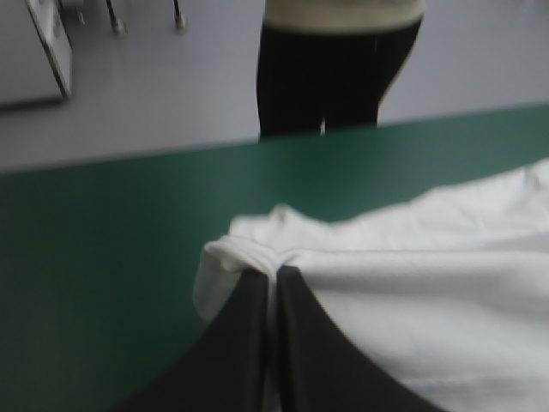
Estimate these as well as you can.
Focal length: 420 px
> In the actual world, pixel (x=184, y=297) is how far from pixel (x=248, y=40)? Give it in cm. A rough figure will do. Write numbers in words.
Two hundred fourteen centimetres
> In the actual world, pixel (x=410, y=78) is how far from pixel (x=458, y=107)? Give it in cm. A rough figure will do. Write numbers in words.
Thirty centimetres
> In the actual world, pixel (x=200, y=48) is how far from pixel (x=360, y=61)? Give it in cm. A rough figure will do. Write numbers in words.
One hundred sixty-eight centimetres
